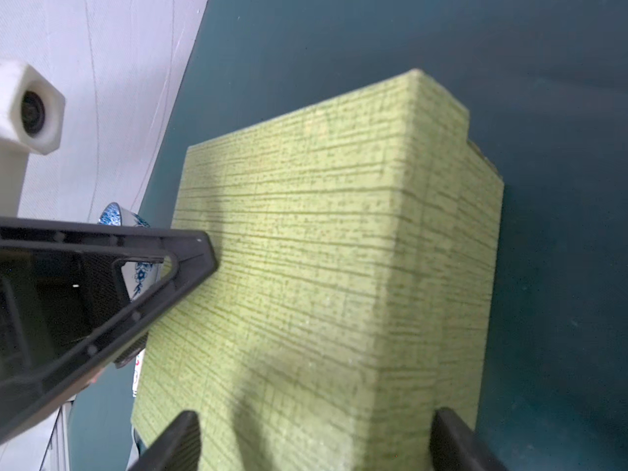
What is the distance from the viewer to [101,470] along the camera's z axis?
0.381 m

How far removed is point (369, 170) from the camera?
3.52 inches

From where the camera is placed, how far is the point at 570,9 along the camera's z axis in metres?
0.131

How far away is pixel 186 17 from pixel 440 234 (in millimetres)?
482

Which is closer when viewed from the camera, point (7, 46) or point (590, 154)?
point (590, 154)

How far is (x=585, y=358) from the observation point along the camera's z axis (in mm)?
107

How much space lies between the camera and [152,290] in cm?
12.9

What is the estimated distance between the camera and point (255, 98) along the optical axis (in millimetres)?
294

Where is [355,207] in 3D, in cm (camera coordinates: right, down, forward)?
(1.1, -0.7, 9.0)

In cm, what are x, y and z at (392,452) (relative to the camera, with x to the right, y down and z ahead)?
(1.9, 5.0, 8.2)

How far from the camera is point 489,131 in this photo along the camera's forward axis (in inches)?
5.66

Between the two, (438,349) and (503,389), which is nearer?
(438,349)

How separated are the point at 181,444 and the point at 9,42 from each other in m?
0.467

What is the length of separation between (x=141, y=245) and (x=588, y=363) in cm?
16.3

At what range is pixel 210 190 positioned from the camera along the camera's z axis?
15.9cm

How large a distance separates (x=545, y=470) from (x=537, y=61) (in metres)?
0.142

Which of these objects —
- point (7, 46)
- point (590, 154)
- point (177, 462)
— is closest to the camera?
point (177, 462)

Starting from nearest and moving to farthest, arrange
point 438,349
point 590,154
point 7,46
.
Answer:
point 438,349, point 590,154, point 7,46

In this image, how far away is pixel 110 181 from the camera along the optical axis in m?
0.450

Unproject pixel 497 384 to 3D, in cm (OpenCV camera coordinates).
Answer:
(6.8, 5.2, 12.3)

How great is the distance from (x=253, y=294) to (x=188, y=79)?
0.408m

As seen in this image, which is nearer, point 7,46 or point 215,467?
point 215,467

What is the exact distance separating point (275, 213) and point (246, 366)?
0.162ft
